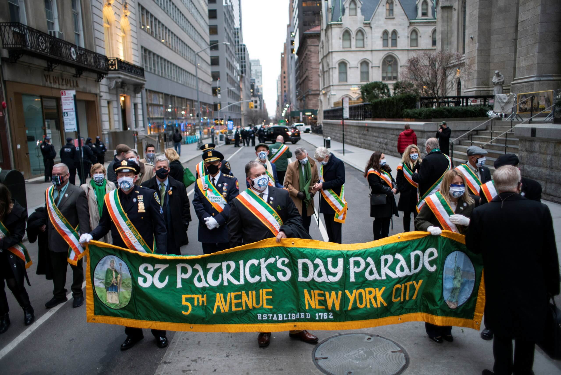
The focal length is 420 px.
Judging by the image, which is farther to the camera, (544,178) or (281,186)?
(544,178)

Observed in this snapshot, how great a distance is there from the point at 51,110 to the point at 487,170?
2269 centimetres

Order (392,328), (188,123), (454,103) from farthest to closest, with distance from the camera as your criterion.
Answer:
(188,123) > (454,103) > (392,328)

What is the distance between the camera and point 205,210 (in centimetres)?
579

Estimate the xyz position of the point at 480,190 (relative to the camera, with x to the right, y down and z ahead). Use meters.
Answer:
(2.60, 0.03, 5.50)

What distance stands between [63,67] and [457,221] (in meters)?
23.9

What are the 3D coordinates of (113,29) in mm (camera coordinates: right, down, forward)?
(-12493, -11772, 31641)

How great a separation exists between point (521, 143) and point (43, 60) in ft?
67.8

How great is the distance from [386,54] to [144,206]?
6962 centimetres

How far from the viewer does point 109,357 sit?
4.48m

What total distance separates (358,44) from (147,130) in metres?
41.8

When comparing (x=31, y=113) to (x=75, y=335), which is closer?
(x=75, y=335)

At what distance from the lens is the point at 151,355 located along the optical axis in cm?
449

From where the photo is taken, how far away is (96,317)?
4.52 meters

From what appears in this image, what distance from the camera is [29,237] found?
5.46 m

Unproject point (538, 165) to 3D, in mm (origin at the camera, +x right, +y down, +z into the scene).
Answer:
(6906, -584, 11336)

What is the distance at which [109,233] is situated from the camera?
8.05 meters

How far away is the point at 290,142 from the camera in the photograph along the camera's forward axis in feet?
149

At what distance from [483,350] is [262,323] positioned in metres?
2.31

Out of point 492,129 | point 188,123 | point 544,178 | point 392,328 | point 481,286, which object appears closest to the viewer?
point 481,286

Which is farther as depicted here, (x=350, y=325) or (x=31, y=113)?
(x=31, y=113)

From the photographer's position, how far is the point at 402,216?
35.4 ft

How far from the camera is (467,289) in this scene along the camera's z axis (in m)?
4.23
